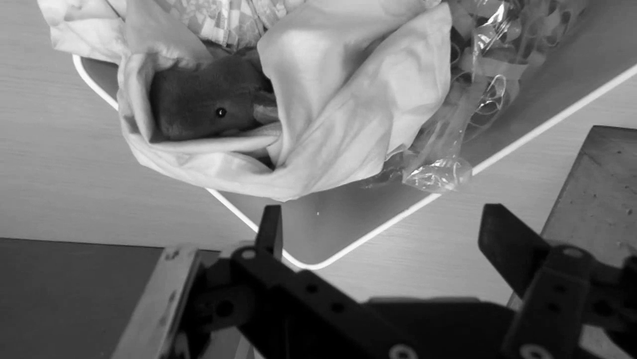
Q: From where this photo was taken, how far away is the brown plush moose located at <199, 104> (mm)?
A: 227
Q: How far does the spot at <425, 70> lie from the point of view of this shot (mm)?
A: 227
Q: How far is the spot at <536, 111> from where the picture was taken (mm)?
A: 281
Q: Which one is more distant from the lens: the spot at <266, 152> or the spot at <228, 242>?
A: spot at <228, 242>
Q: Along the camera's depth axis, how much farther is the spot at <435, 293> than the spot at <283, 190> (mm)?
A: 354
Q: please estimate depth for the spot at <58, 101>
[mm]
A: 486
